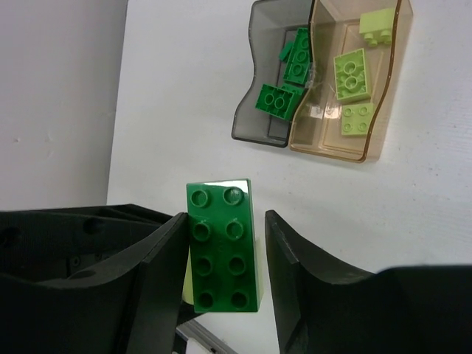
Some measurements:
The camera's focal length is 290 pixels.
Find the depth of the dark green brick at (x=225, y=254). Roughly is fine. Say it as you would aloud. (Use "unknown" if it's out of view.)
thirteen centimetres
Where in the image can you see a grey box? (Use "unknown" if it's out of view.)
(x=251, y=129)
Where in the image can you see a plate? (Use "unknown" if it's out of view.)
unknown
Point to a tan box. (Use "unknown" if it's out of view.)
(x=380, y=81)
